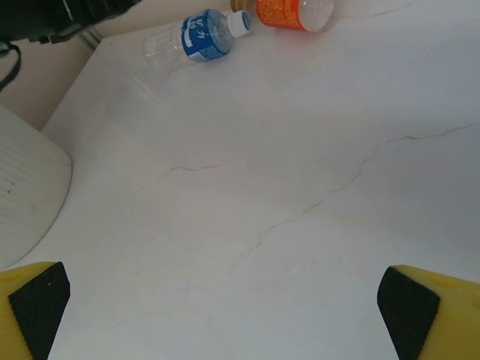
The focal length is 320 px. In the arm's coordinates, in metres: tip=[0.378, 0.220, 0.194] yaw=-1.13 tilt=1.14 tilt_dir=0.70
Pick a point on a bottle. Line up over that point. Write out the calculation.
Bottle: pixel (205, 36)
Going straight down, the gripper lands at: (341, 341)
Offset right in the picture ≈ -0.095 m
Offset up in the picture ≈ 0.354 m
Picture right, in the arm's axes = (cos(yaw), sin(yaw)) = (cos(-1.13), sin(-1.13)) = (0.427, -0.904)
Picture up, in the arm's axes = (-sin(yaw), cos(yaw)) = (0.904, 0.427)
Move = offset right * picture right + offset up * picture up = -0.095 * (0.427, -0.904) + 0.354 * (0.904, 0.427) = (0.279, 0.237) m
New position = tip + move = (0.378, 0.220) + (0.279, 0.237) = (0.657, 0.457) m
Length of the move = sqrt(0.279^2 + 0.237^2) = 0.366 m
Already lined up (within 0.02 m)? 0.366 >= 0.02, so no
